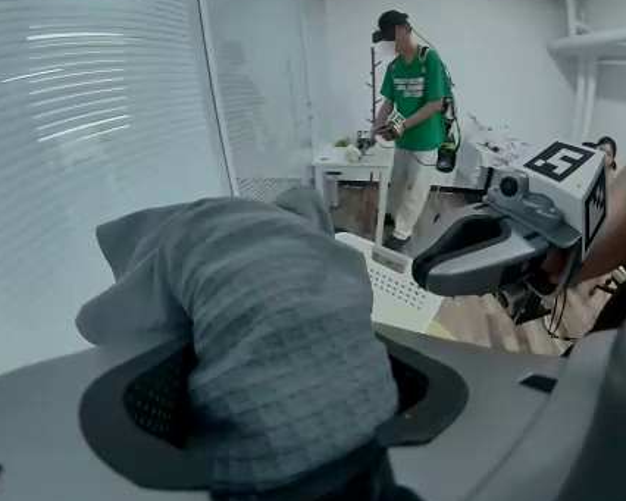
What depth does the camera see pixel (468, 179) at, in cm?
Around 256.3 cm

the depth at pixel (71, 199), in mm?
Around 260 mm

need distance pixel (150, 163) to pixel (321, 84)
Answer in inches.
Around 71.3 in

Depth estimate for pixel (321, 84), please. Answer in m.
Around 1.637 m

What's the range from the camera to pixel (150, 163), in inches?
Around 16.5 in

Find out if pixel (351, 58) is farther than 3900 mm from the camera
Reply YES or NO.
NO

